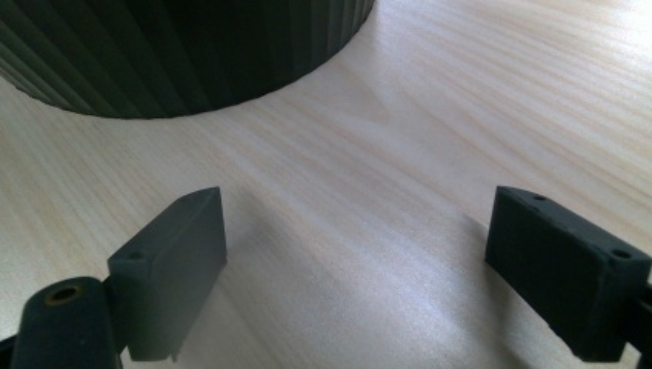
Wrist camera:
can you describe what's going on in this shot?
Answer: a gripper with two dark jaws is open over a pale surface with a wood grain look. a dark, ridged object with a curved bottom edge sits at the top left, cut off by the frame. there's nothing between the jaws.
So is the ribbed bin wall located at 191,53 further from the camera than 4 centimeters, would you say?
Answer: Yes.
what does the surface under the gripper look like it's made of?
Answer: light wood or wood-look laminate
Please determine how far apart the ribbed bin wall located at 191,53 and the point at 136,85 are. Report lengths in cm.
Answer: 2.4 centimeters.
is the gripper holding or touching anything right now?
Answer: no, it's empty
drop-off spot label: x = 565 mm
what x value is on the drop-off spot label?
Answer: the drop-off spot label gives x as 565 mm.
